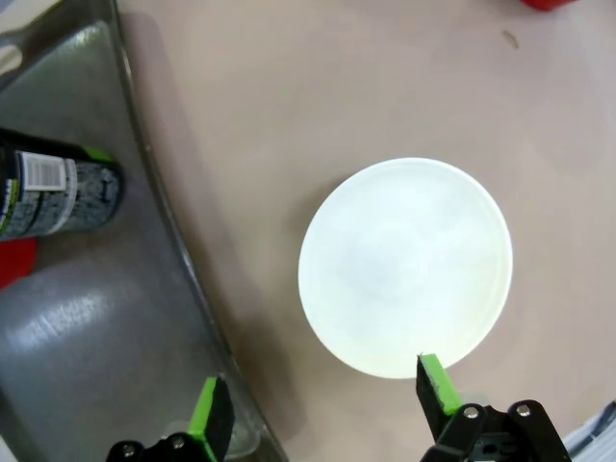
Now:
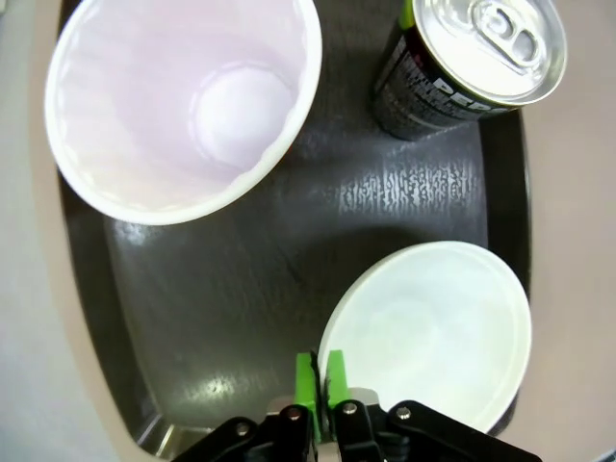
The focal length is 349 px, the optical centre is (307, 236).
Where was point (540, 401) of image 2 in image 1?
[351, 437]
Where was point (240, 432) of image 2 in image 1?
on the gripper
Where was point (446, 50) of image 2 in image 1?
out of view
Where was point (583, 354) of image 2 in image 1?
[388, 382]
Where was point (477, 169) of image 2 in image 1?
[159, 231]
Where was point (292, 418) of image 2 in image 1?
on the gripper
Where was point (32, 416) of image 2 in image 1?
out of view
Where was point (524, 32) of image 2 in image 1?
out of view
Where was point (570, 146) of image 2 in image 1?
[266, 166]
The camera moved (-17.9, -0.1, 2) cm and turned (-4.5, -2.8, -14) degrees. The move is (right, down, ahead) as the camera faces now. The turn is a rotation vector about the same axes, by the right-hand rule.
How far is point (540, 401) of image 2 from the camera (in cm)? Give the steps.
Match in image 1: (351, 437)
Lens distortion: too large to triangulate
Estimated depth ≈ 21.5 cm
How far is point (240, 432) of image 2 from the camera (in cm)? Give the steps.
Match in image 1: it moves with the camera, so can't triangulate
Estimated depth ≈ 8.3 cm
